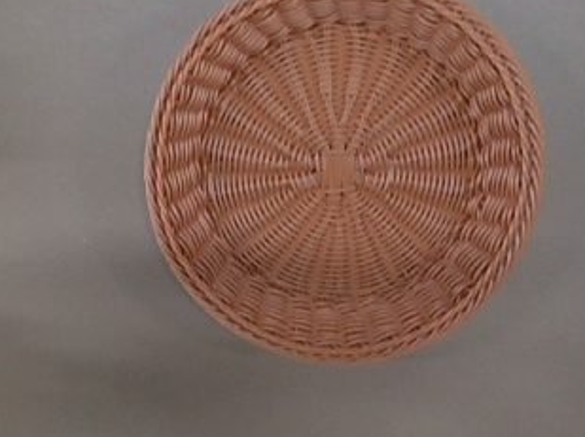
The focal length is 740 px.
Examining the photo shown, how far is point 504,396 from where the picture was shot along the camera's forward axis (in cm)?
63.4

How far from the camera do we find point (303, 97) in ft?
1.91

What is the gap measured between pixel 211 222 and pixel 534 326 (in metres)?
0.29

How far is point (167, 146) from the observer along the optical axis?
1.824 ft

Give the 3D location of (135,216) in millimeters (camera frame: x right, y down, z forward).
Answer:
(-132, -1, 614)

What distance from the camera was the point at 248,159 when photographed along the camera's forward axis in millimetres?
592

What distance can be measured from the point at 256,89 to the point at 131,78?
4.01 inches

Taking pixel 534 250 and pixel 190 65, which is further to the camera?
pixel 534 250

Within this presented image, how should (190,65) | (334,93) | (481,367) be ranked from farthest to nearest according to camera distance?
(481,367) → (334,93) → (190,65)

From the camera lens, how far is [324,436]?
0.64m

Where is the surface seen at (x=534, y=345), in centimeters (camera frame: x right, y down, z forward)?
(20.7, 10.9, 62.6)

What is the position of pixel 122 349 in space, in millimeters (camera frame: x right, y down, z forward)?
(-150, 115, 634)

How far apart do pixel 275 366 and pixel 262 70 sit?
24.8 cm

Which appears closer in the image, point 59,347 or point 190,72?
point 190,72

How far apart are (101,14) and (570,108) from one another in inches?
14.78

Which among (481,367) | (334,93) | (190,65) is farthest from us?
(481,367)

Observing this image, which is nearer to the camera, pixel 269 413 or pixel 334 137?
pixel 334 137

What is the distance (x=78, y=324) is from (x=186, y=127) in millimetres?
203

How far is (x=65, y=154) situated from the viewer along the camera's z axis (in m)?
0.61

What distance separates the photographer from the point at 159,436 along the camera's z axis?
25.45 inches

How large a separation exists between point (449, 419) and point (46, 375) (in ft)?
1.18

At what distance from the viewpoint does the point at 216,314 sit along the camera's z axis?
1.874 ft

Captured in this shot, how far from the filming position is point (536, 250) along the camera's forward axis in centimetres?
61.2
